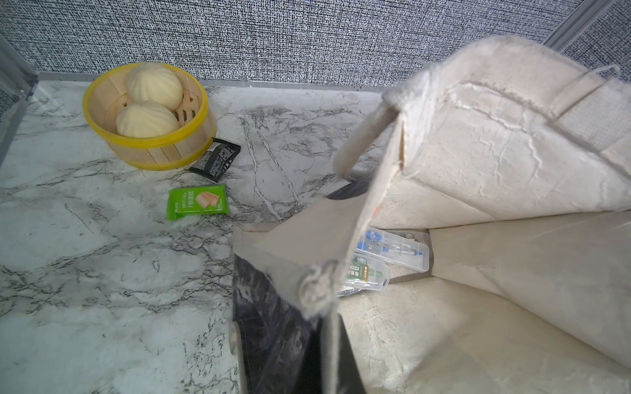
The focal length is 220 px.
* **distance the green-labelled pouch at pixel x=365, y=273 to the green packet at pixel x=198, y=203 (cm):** 25.8
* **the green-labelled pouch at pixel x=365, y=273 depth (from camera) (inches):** 10.5
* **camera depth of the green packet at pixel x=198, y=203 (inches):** 13.0
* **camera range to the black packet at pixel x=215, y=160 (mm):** 359
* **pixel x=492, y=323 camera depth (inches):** 9.9
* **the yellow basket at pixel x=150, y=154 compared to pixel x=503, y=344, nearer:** pixel x=503, y=344
